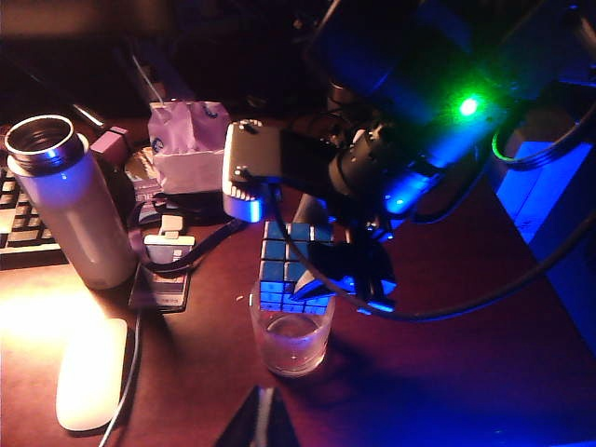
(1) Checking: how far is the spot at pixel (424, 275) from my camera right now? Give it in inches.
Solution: 20.6 inches
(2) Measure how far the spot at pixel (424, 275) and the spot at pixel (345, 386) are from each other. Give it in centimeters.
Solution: 17.4 centimeters
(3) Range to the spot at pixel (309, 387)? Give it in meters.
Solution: 0.427 meters
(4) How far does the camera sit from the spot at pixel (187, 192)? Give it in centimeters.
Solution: 56.3 centimeters
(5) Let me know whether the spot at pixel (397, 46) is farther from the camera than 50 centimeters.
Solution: no
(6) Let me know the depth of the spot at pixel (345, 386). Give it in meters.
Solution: 0.430 meters
